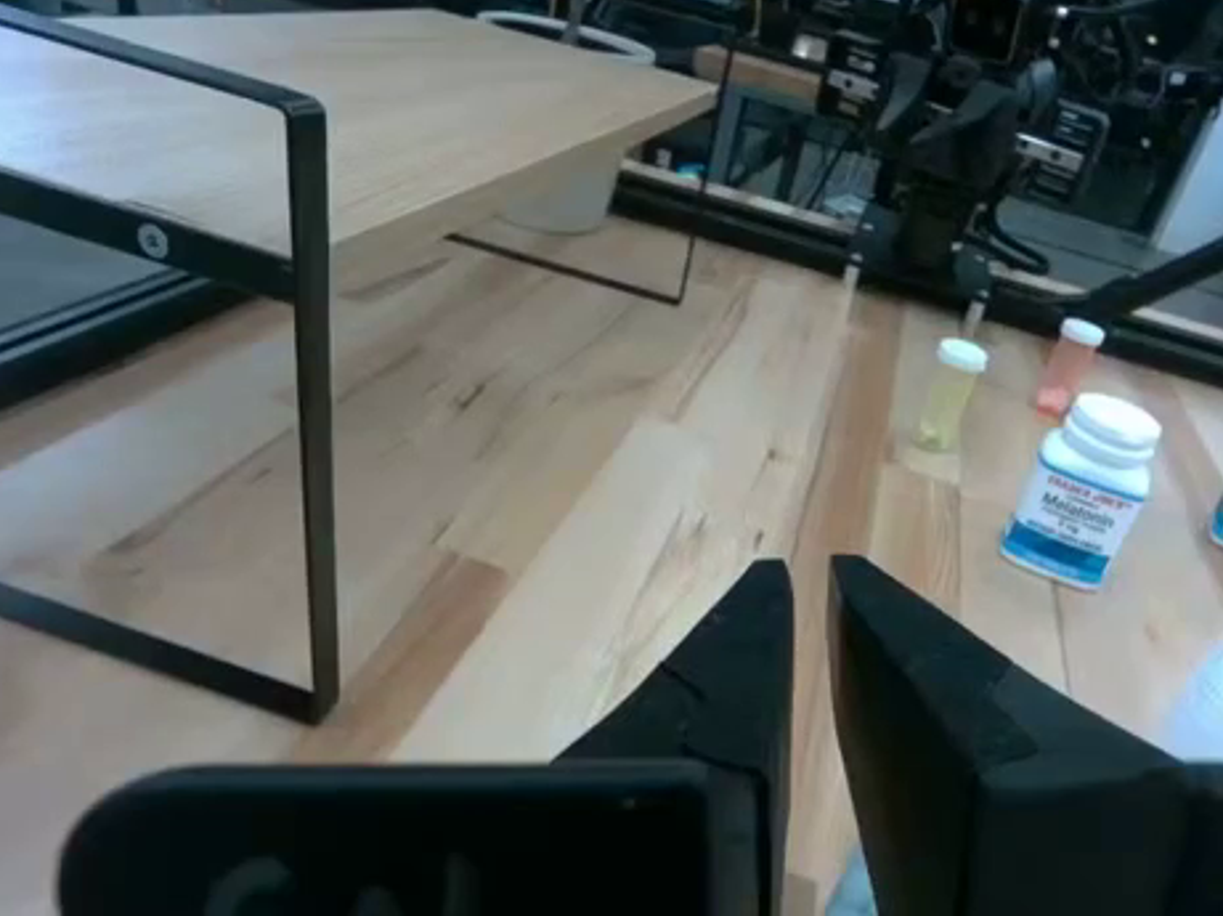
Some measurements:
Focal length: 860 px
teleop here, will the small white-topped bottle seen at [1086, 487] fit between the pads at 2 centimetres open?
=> No.
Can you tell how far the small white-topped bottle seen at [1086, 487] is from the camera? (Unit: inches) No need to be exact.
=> 15 inches.
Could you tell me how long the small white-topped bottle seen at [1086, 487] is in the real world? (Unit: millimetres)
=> 88 millimetres.
